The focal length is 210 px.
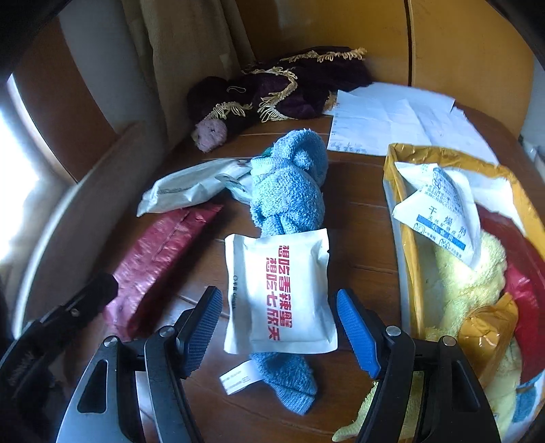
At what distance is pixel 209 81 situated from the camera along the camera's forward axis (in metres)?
0.28

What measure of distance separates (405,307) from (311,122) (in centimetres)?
28.5

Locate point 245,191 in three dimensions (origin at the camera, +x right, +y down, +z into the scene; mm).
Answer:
(-30, -40, 190)

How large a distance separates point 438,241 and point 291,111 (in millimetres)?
294

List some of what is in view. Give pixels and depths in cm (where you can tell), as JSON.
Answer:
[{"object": "white packet", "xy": [279, 290], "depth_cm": 12.1}, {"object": "gold-lined bag", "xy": [402, 245]}, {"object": "blue towel", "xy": [290, 191], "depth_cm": 14.0}, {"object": "brown wooden desk", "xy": [361, 218], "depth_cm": 17.6}, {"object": "yellow towel", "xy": [467, 283]}]

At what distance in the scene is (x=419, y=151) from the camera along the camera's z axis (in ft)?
0.49

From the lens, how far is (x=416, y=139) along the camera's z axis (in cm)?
22.1

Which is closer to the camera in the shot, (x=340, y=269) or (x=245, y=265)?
(x=245, y=265)

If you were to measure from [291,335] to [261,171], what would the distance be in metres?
0.12

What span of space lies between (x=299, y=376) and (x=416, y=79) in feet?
1.98

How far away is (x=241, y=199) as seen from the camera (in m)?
0.21

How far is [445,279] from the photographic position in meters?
0.11

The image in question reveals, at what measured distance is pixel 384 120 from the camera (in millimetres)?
264

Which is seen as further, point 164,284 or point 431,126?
point 431,126

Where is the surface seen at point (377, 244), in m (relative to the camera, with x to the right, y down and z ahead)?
(0.082, 0.009, 0.159)

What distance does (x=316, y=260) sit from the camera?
12.5 centimetres

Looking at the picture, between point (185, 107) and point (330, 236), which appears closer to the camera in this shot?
point (330, 236)

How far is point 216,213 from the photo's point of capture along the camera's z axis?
196mm
